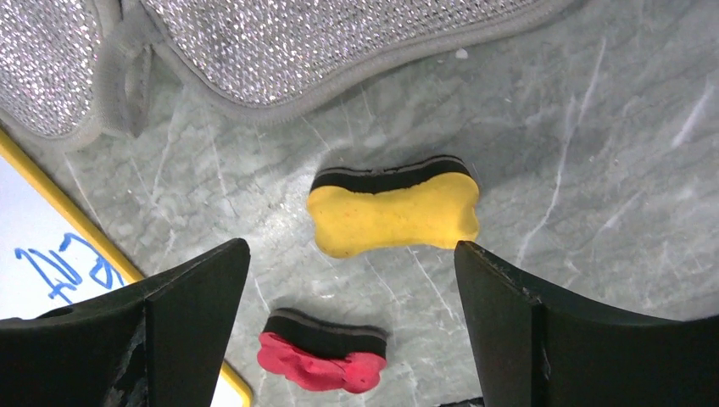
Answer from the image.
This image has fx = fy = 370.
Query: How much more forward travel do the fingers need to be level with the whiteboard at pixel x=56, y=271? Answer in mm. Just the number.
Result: 21
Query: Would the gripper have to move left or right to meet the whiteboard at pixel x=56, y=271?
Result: left
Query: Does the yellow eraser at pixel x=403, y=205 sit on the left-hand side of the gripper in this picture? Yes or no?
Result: no
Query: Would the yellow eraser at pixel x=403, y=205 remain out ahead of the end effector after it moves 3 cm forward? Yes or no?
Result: no
